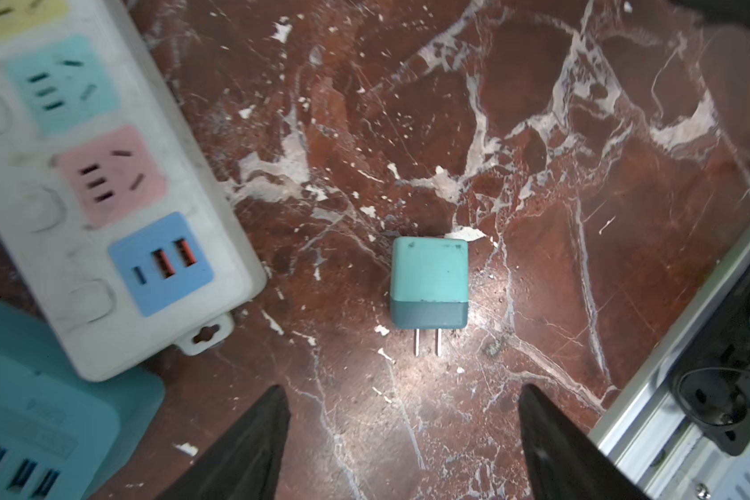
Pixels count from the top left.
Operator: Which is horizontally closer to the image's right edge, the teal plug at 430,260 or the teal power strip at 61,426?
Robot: The teal plug.
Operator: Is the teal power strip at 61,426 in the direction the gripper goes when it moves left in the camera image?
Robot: Yes.
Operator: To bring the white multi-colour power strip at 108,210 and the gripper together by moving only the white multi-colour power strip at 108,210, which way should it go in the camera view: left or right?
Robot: Right.
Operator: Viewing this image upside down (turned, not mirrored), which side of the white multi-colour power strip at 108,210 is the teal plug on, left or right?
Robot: Left.
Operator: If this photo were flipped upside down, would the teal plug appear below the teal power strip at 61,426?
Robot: Yes.
